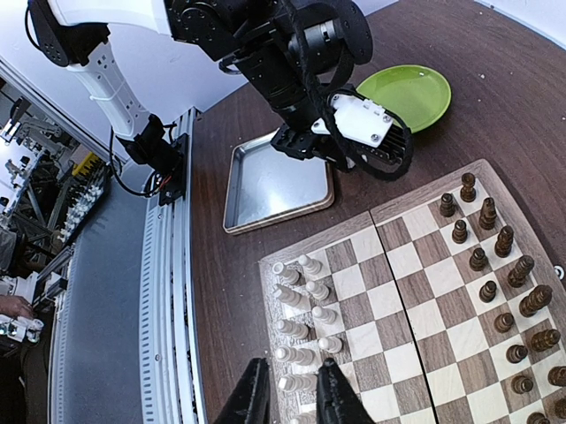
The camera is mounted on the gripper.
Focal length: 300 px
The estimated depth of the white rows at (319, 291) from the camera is 28.3 cm.
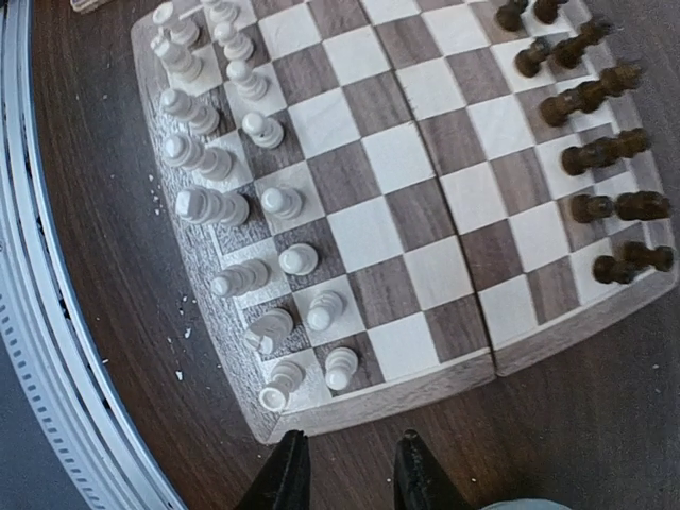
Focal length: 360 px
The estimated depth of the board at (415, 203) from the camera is 17.5 cm.
